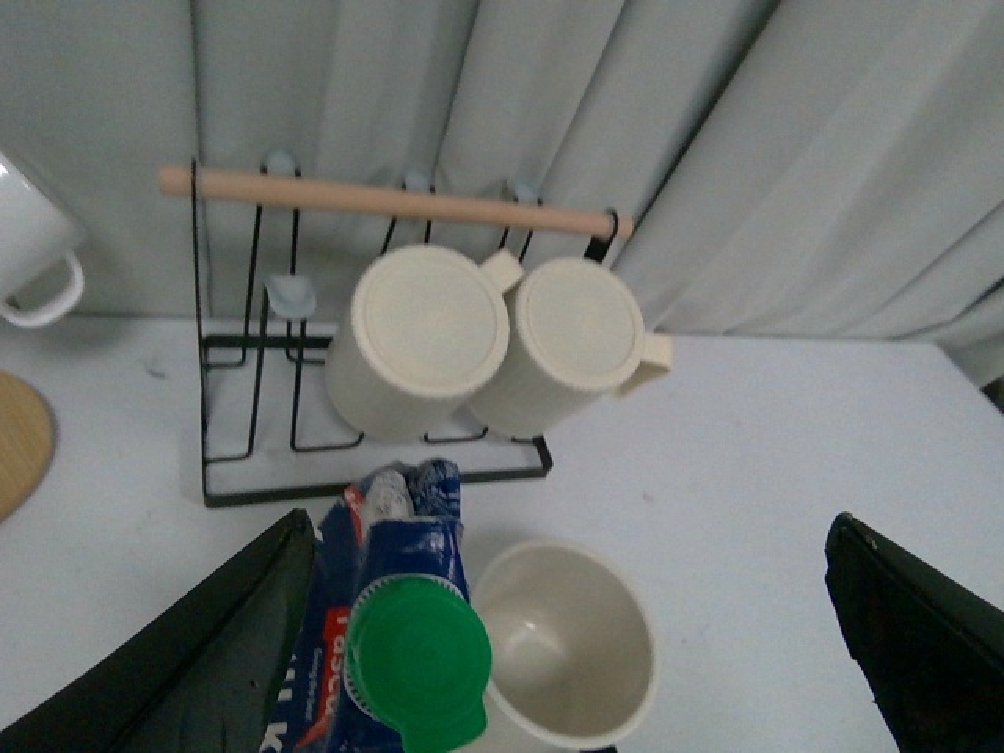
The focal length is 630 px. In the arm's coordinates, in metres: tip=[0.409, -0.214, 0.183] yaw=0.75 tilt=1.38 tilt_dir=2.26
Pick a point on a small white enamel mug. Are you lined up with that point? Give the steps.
Small white enamel mug: at (32, 234)
Spot straight below the gripper: (456, 666)
Error right in the picture ~ -0.182 m
Error up in the picture ~ 0.177 m
Picture right, in the arm's axes = (cos(yaw), sin(yaw)) = (cos(0.75), sin(0.75)) = (0.732, 0.682)
Picture up, in the arm's axes = (-sin(yaw), cos(yaw)) = (-0.682, 0.732)
Move = error right * picture right + error up * picture up = -0.182 * (0.732, 0.682) + 0.177 * (-0.682, 0.732) = (-0.254, 0.005) m
Goal = tip + move = (0.409, -0.214) + (-0.254, 0.005) = (0.155, -0.209) m
Length of the move = sqrt((-0.254)**2 + 0.005**2) = 0.254 m
Lined up (within 0.02 m)? 0.254 >= 0.02, so no
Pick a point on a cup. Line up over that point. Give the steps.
Cup: at (567, 636)
Spot straight below the gripper: (456, 666)
Error right in the picture ~ 0.111 m
Error up in the picture ~ 0.111 m
Picture right, in the arm's axes = (cos(yaw), sin(yaw)) = (cos(0.75), sin(0.75)) = (0.732, 0.682)
Picture up, in the arm's axes = (-sin(yaw), cos(yaw)) = (-0.682, 0.732)
Move = error right * picture right + error up * picture up = 0.111 * (0.732, 0.682) + 0.111 * (-0.682, 0.732) = (0.006, 0.157) m
Goal = tip + move = (0.409, -0.214) + (0.006, 0.157) = (0.415, -0.057) m
Length of the move = sqrt(0.006**2 + 0.157**2) = 0.157 m
Lined up already (within 0.02 m)? 0.157 >= 0.02, so no
